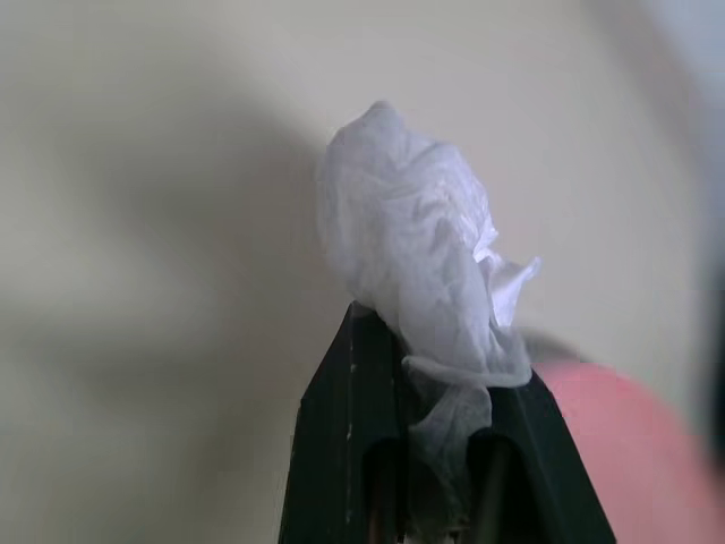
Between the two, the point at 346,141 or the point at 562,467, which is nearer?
the point at 562,467

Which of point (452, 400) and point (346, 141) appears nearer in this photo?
point (452, 400)

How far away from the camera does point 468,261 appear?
0.067m

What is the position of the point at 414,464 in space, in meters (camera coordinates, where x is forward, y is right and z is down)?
(0.061, 0.008, 0.026)

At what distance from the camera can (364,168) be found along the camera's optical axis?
0.255ft

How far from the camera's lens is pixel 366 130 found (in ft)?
0.267

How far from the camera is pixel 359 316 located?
73mm

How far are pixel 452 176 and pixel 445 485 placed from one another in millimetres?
49

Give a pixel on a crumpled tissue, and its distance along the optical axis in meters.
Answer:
(419,265), 0.066 meters

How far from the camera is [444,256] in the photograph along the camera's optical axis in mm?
66

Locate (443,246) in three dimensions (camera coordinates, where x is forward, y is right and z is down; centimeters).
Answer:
(6.7, 1.3, -0.4)

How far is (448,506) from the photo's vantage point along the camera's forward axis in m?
0.061

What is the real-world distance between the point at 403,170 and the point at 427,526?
0.055 meters

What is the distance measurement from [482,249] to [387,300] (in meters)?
0.022

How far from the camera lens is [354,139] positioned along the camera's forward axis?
0.266ft

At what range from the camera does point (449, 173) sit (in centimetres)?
7.8

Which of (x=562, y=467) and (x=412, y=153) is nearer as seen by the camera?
(x=562, y=467)
